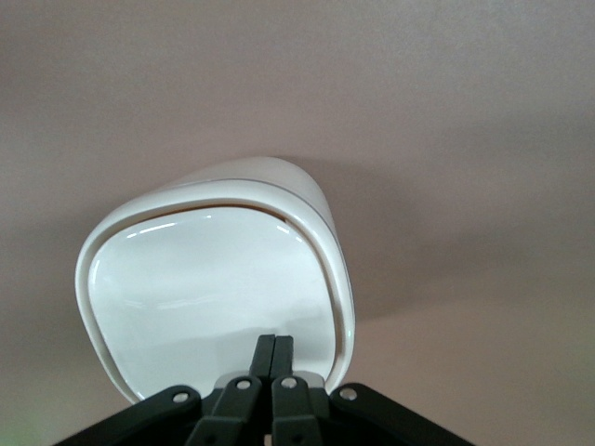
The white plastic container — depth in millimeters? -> 148 millimeters.
